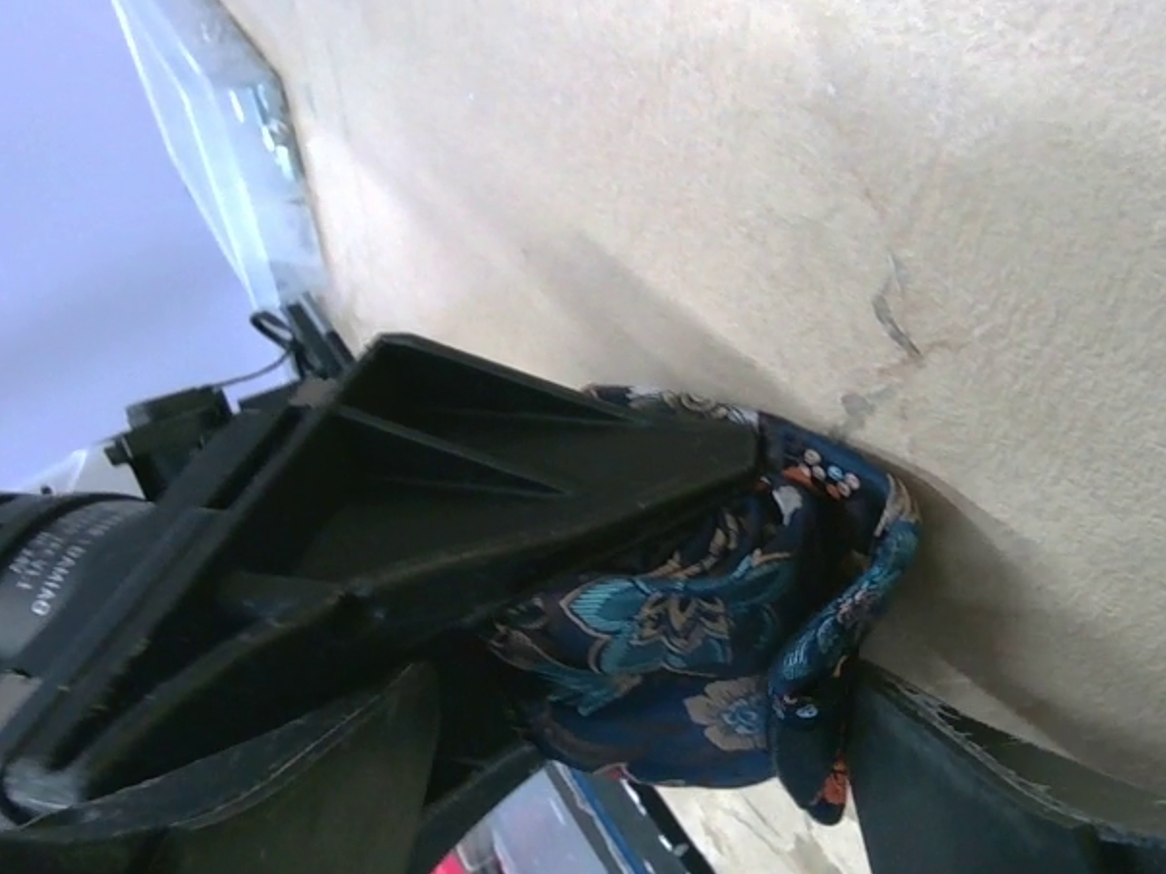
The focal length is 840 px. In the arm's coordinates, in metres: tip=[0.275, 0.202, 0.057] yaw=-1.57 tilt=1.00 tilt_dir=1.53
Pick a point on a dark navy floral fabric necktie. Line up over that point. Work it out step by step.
Dark navy floral fabric necktie: pixel (682, 649)
Spot straight below the gripper: (838, 552)
Offset right in the picture ≈ 0.004 m
Offset up in the picture ≈ 0.004 m
Picture right, in the arm's axes = (cos(yaw), sin(yaw)) = (cos(-1.57), sin(-1.57)) = (0.001, -1.000)
Picture up, in the arm's axes = (-sin(yaw), cos(yaw)) = (1.000, 0.001)
Move = offset right * picture right + offset up * picture up = 0.004 * (0.001, -1.000) + 0.004 * (1.000, 0.001) = (0.004, -0.004) m
Target = tip + move = (0.275, 0.202) + (0.004, -0.004) = (0.279, 0.198) m
Length of the move = sqrt(0.004^2 + (-0.004)^2) = 0.006 m
Lined up before moving (within 0.02 m)? 0.006 < 0.02, so yes
